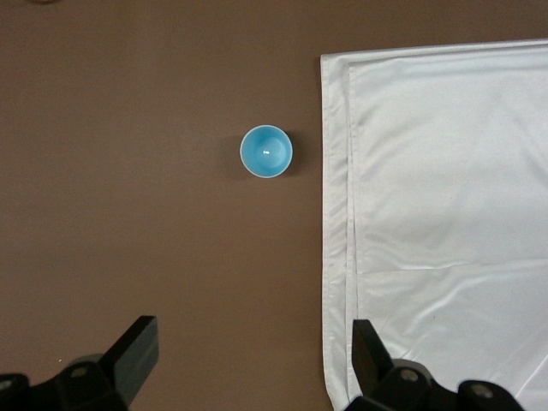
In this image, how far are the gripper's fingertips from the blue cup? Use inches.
17.0 inches.
